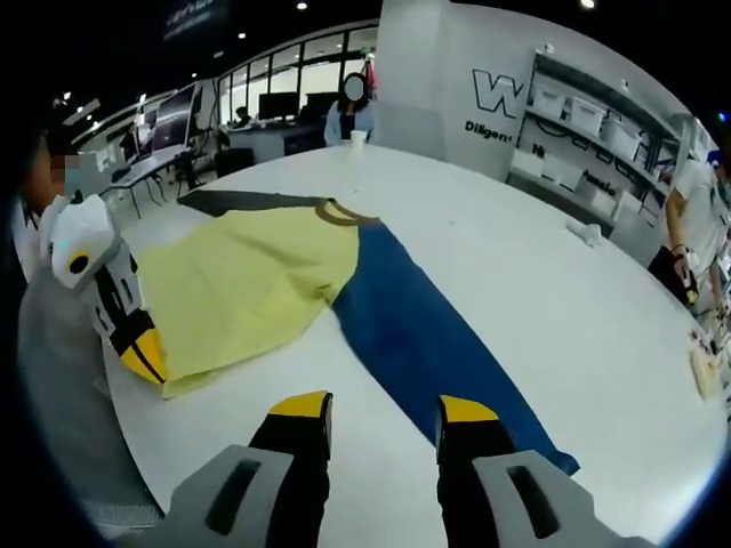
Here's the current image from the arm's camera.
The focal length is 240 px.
Query: Compare the depth of pixel (332, 96) and pixel (345, 227). Which is farther?
Result: Pixel (332, 96)
Query: how far behind pixel (335, 428), depth-wise, is pixel (549, 125)?
Result: 52.7 inches
Query: How far from the camera would you say pixel (235, 126) is?
Result: 123.5 inches
Query: Along the camera's viewing axis, how much farther is pixel (486, 198) than pixel (560, 420)?
Result: 17.7 inches
Query: Distance, pixel (235, 126) to pixel (335, 428)?
Result: 196.4 inches
